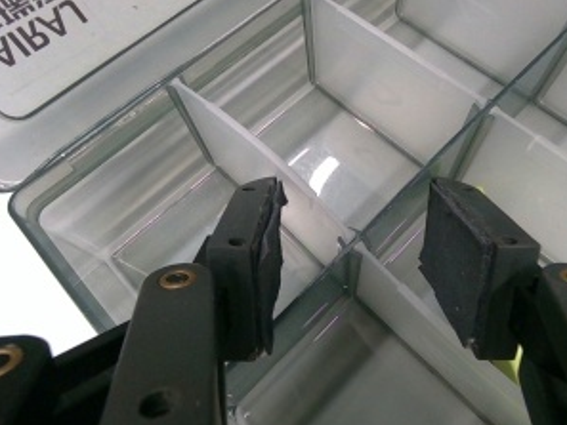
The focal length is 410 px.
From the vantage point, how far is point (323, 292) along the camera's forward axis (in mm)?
89

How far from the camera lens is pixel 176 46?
17.0cm

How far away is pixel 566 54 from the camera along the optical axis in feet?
0.39

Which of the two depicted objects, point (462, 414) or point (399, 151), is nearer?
point (462, 414)

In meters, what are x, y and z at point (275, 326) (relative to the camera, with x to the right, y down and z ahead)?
(-0.001, 0.021, 0.076)

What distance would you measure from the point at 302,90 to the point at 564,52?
0.285 feet

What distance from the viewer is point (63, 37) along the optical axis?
184mm

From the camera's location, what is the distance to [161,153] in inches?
5.92

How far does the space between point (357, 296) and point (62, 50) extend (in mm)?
158

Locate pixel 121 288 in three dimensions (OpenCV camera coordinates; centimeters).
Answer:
(-4.9, 2.3, 13.2)

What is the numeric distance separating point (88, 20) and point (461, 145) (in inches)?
6.60

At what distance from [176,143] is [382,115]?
7.3 centimetres

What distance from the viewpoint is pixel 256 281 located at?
0.220 ft

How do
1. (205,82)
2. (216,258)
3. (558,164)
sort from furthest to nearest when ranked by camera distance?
(205,82) → (558,164) → (216,258)

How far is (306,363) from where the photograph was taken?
115 millimetres

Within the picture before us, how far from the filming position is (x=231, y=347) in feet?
0.23

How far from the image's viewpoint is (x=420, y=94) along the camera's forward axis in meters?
0.11

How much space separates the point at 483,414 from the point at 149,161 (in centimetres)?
13.0

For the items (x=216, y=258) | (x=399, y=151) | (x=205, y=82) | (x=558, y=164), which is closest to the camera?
(x=216, y=258)

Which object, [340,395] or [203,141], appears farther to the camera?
[203,141]

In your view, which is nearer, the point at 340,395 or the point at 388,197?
the point at 340,395

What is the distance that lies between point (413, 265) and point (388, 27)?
0.331 feet

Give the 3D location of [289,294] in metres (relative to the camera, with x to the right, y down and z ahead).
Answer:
(0.002, 0.025, 0.124)
